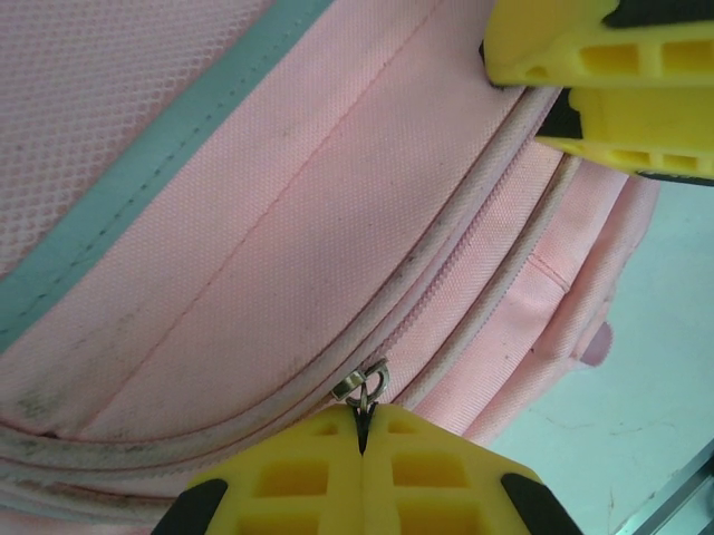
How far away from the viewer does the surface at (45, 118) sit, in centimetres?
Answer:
The depth is 8.0 centimetres.
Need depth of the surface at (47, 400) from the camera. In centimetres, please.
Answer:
8.3 centimetres or so.
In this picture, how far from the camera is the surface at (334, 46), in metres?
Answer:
0.099 metres, roughly.
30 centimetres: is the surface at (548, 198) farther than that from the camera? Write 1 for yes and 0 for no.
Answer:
0
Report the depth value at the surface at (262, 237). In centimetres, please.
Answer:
That's 9.7 centimetres.
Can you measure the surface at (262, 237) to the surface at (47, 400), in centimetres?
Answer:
Roughly 5.2 centimetres.
